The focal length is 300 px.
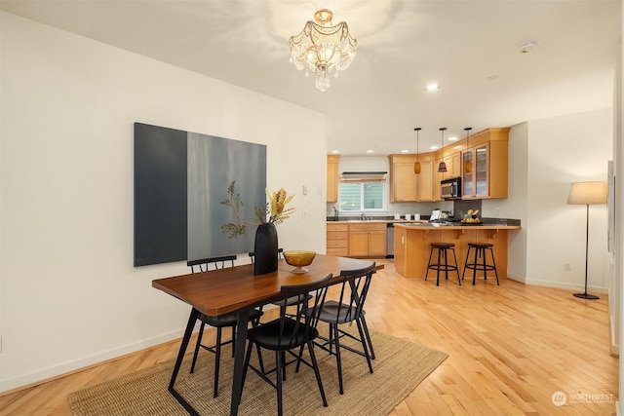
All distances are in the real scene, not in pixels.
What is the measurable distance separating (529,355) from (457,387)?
889mm

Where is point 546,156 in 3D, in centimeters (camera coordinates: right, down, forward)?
(344, -76, 441)

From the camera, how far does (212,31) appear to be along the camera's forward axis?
221cm

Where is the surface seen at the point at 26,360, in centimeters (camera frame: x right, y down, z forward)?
(-194, 104, 204)

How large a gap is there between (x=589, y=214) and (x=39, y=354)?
240 inches

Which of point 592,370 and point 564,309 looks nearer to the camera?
point 592,370

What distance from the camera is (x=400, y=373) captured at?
7.12 feet

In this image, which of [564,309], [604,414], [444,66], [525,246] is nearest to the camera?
[604,414]

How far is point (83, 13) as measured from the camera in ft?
6.55

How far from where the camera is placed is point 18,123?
6.57 ft

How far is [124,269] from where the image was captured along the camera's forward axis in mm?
2455

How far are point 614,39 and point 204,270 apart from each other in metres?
3.81

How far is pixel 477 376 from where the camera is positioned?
2145 mm

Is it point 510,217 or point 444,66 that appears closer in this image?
point 444,66

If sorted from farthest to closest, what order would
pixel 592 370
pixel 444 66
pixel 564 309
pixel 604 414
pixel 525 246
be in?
pixel 525 246 → pixel 564 309 → pixel 444 66 → pixel 592 370 → pixel 604 414

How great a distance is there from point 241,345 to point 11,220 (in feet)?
5.85

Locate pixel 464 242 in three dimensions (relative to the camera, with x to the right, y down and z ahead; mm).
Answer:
(2596, 581, 5113)

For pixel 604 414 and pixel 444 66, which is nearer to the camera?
pixel 604 414

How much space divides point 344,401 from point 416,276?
11.5 feet

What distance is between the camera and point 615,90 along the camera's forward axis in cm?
262

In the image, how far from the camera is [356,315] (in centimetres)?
215

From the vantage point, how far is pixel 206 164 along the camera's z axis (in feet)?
9.50

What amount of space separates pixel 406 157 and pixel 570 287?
4053 millimetres
